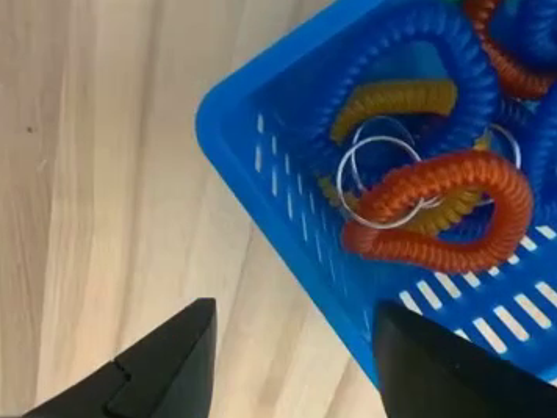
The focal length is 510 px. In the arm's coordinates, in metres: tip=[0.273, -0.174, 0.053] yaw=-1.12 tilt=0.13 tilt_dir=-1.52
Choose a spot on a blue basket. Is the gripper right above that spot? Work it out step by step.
Blue basket: at (291, 151)
Spot straight below the gripper: (299, 305)
Error right in the image: about 0.006 m
Error up in the image: about 0.022 m
Image right, in the arm's axes = (cos(yaw), sin(yaw)) = (cos(-1.12), sin(-1.12)) = (0.436, -0.900)
Image up, in the arm's axes = (-sin(yaw), cos(yaw)) = (0.900, 0.436)
Move = error right * image right + error up * image up = 0.006 * (0.436, -0.900) + 0.022 * (0.900, 0.436) = (0.022, 0.004) m
New position = tip + move = (0.273, -0.174) + (0.022, 0.004) = (0.295, -0.170) m
Distance to move = sqrt(0.022^2 + 0.004^2) = 0.022 m
Lined up (within 0.02 m)? 0.022 >= 0.02, so no
